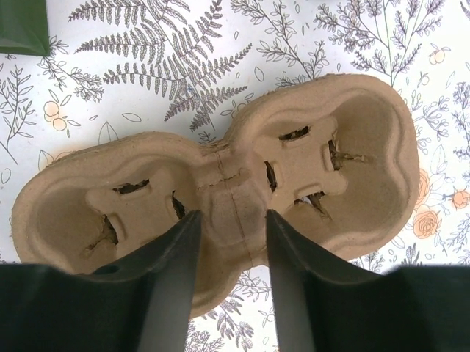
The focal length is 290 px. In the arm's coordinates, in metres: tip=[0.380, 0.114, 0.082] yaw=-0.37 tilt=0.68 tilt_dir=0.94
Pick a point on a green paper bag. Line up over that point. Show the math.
Green paper bag: at (23, 17)
Spot straight below the gripper: (232, 215)
Error right in the image ≈ -0.101 m
Error up in the image ≈ 0.101 m
Image right, in the arm's axes = (cos(yaw), sin(yaw)) = (cos(-0.37), sin(-0.37)) = (0.932, -0.362)
Image up, in the arm's axes = (-sin(yaw), cos(yaw)) = (0.362, 0.932)
Move = error right · image right + error up · image up = -0.101 · (0.932, -0.362) + 0.101 · (0.362, 0.932) = (-0.058, 0.131) m
Goal = tip + move = (0.380, 0.114) + (-0.058, 0.131) = (0.322, 0.245) m
Length of the move = √((-0.058)² + 0.131²) = 0.143 m
Lined up before the move (within 0.02 m)? 0.143 ≥ 0.02, so no
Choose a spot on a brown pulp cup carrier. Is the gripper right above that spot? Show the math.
Brown pulp cup carrier: at (320, 152)
Spot straight below the gripper: (232, 215)
Error right in the image ≈ 0.067 m
Error up in the image ≈ 0.026 m
Image right, in the arm's axes = (cos(yaw), sin(yaw)) = (cos(-0.37), sin(-0.37)) = (0.932, -0.362)
Image up, in the arm's axes = (-sin(yaw), cos(yaw)) = (0.362, 0.932)
Move = error right · image right + error up · image up = 0.067 · (0.932, -0.362) + 0.026 · (0.362, 0.932) = (0.072, 0.000) m
Goal = tip + move = (0.380, 0.114) + (0.072, 0.000) = (0.452, 0.114) m
Length of the move = √(0.072² + 0.000²) = 0.072 m
Lined up (within 0.02 m)? 0.072 ≥ 0.02, so no
